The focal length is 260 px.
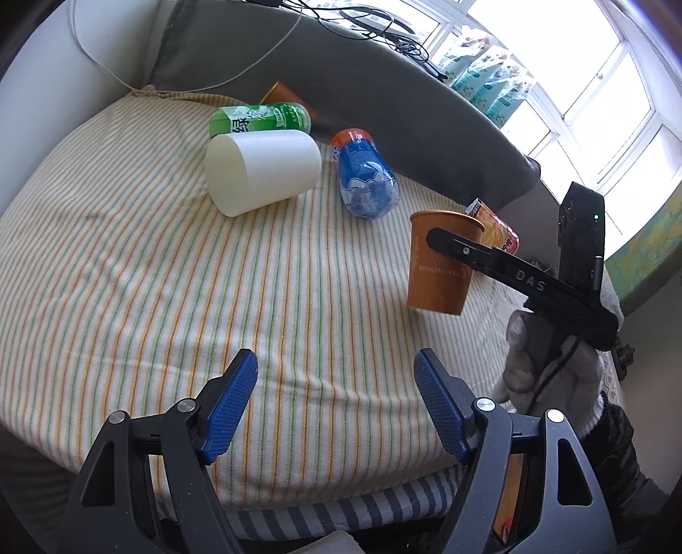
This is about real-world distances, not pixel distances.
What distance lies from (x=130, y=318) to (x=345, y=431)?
0.160 metres

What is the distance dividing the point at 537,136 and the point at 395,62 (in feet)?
4.526

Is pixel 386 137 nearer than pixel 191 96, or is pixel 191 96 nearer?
pixel 191 96

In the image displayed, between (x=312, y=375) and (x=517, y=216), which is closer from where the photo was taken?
(x=312, y=375)

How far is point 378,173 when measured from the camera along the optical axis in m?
0.257

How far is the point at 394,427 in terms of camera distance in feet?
0.561

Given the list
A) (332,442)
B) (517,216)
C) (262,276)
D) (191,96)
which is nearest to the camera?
(332,442)

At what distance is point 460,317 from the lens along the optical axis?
0.281 m

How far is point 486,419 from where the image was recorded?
6.2 cm

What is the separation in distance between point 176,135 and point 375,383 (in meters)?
0.348

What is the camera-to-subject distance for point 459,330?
0.883 ft

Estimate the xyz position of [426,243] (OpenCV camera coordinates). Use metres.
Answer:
(0.072, -0.031, 0.199)

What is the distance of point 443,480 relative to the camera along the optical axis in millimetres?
201

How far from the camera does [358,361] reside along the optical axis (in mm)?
193

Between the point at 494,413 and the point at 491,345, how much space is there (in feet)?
0.869

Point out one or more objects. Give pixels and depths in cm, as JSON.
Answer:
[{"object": "white cup", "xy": [262, 170], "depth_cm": 18.4}, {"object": "blue bottle", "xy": [365, 179], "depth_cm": 25.8}, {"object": "green bottle", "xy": [260, 120], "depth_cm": 23.7}, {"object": "grey backrest", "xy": [382, 93], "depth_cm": 35.3}]

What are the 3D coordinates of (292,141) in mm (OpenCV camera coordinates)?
(-38, -124, 206)

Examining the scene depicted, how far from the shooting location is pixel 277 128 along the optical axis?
256 millimetres
